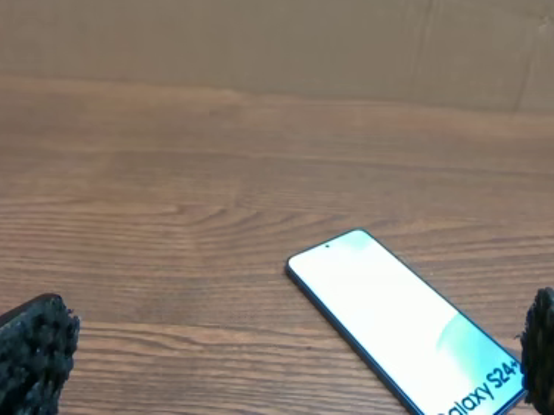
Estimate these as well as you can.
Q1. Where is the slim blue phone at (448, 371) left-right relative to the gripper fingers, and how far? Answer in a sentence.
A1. It comes to 8.3cm to the right.

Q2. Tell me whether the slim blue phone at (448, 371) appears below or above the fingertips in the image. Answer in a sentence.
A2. In the image, the slim blue phone at (448, 371) is below the fingertips.

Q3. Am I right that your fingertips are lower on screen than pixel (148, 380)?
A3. No.

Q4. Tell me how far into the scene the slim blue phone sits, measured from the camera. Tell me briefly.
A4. Depth: 27.5cm.

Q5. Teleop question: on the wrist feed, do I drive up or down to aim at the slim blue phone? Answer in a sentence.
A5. Move the hand down.

